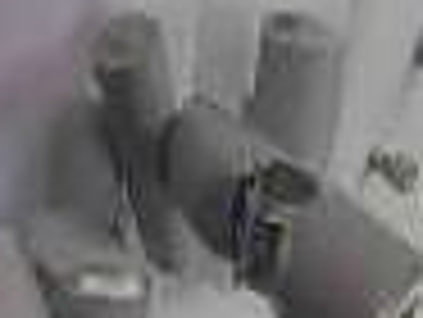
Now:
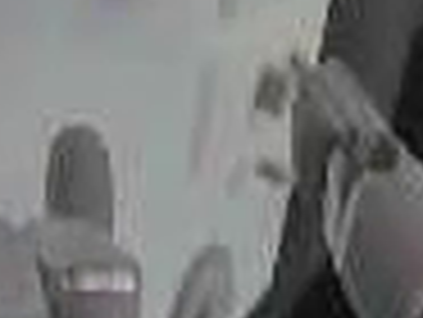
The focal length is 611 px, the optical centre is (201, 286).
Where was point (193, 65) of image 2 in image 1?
out of view
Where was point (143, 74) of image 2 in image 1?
out of view
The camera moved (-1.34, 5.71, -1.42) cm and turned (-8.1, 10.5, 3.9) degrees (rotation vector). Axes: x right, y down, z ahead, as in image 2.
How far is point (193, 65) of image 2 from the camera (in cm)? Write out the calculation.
In image 1: out of view, so can't triangulate
Depth by eye ≈ 25.5 cm
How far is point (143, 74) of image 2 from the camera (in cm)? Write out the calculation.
In image 1: out of view, so can't triangulate
Depth by eye ≈ 22.4 cm
